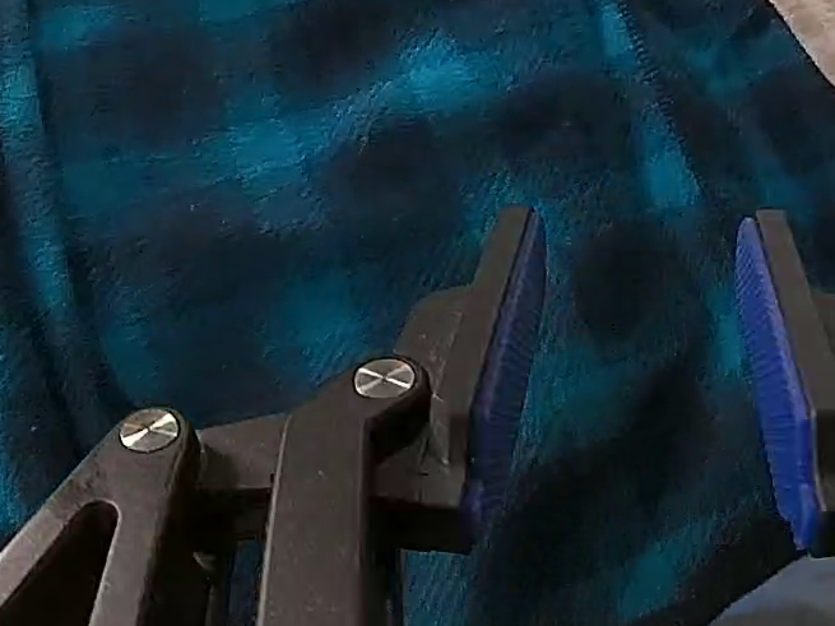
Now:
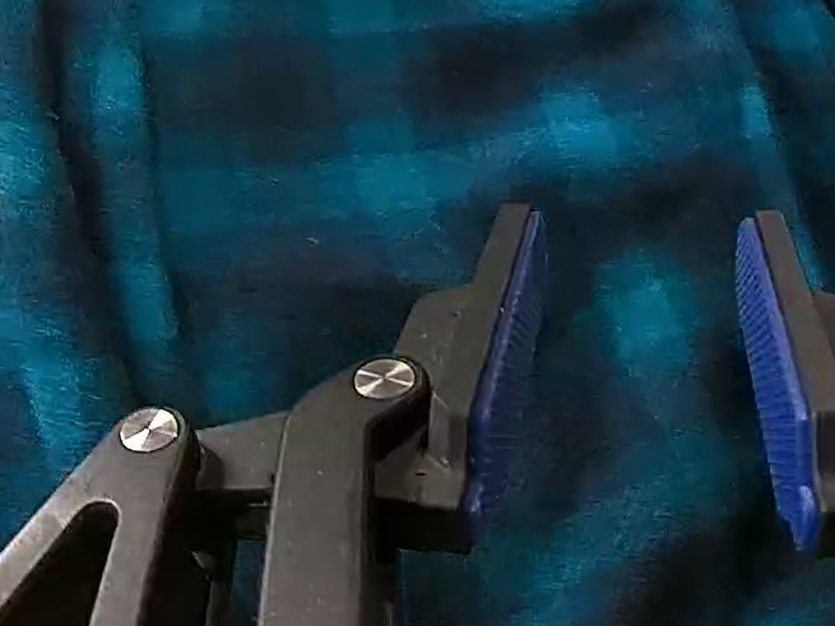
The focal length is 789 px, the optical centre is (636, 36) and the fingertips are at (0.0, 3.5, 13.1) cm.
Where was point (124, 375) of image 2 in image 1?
[29, 338]
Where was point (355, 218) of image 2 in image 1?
[230, 182]
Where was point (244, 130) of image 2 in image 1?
[130, 119]
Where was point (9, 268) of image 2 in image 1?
out of view
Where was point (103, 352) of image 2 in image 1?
[10, 320]
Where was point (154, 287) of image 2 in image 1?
[54, 263]
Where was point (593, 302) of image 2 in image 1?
[465, 232]
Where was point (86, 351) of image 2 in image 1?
out of view
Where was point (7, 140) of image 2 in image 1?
out of view
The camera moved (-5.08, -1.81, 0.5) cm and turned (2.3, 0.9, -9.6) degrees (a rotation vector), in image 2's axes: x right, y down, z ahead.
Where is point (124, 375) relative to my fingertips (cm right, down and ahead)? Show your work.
Same point in image 1: (29, 338)
Lens distortion: too large to triangulate
Estimated depth ≈ 12.8 cm
Right of the camera ≈ -10.7 cm
Down from the camera ≈ 7.1 cm
From the fingertips = (right, down, depth) - fingertips = (-10.7, 7.1, 12.8) - (0.0, 3.5, 13.1) = (-10.7, 3.6, -0.3) cm
Between the fingers? no
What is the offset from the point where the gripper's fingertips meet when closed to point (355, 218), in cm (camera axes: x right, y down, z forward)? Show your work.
Same point in image 1: (230, 182)
Lens distortion: too large to triangulate
Estimated depth ≈ 18.7 cm
Right of the camera ≈ -7.1 cm
Down from the camera ≈ 4.6 cm
From the fingertips = (right, down, depth) - fingertips = (-7.1, 4.6, 18.7) - (0.0, 3.5, 13.1) = (-7.1, 1.1, 5.6) cm
Between the fingers? no
